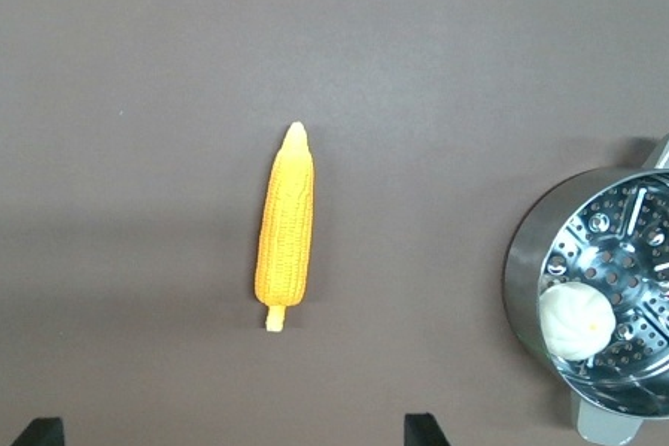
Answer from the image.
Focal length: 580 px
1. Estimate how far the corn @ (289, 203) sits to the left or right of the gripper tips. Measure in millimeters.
Estimate: 28 mm to the right.
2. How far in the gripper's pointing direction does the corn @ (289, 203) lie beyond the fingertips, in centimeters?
Looks like 38.6 cm.
